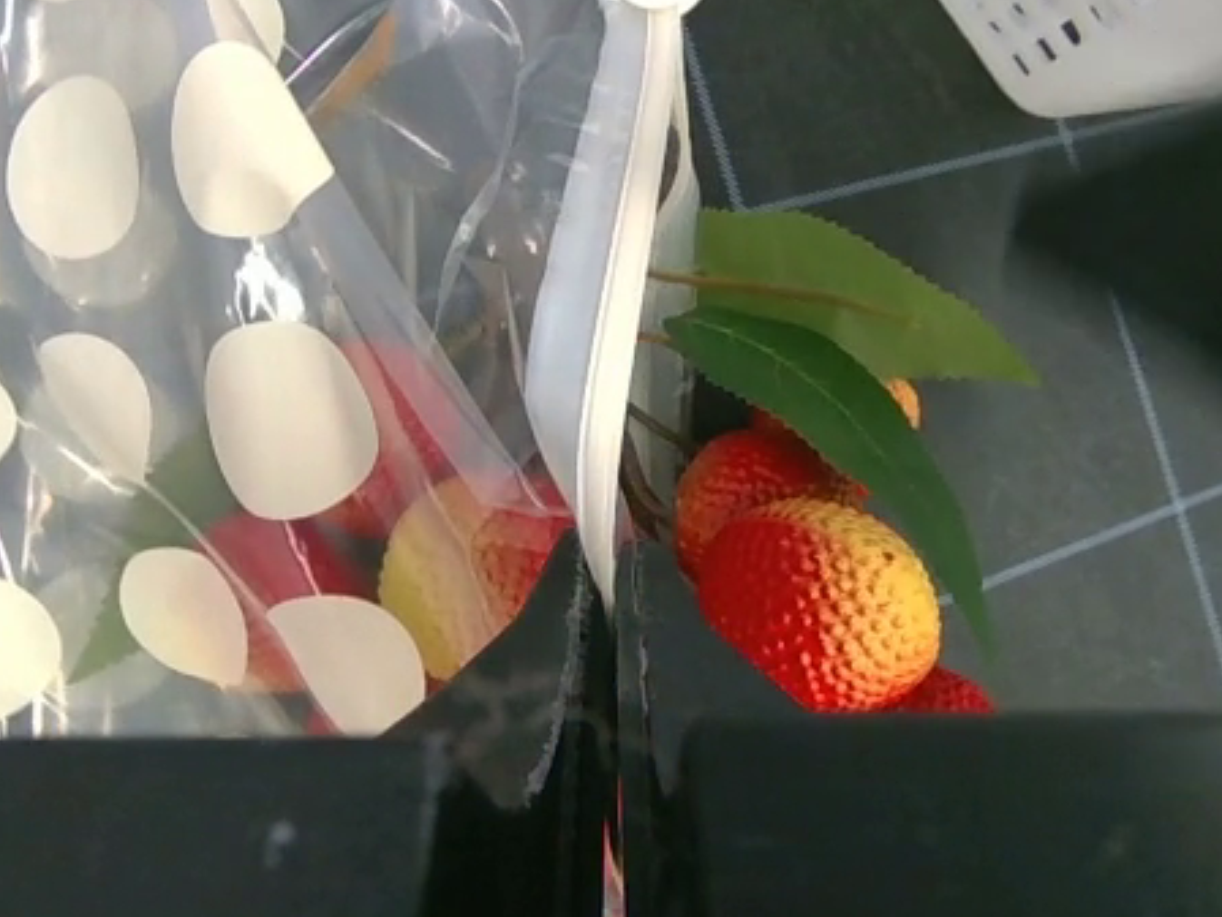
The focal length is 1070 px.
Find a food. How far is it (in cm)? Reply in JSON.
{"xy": [812, 580], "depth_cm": 15.6}
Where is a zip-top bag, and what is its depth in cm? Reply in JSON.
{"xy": [172, 268], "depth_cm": 19.7}
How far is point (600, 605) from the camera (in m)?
0.115
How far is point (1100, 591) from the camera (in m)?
0.286
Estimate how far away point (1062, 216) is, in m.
0.295
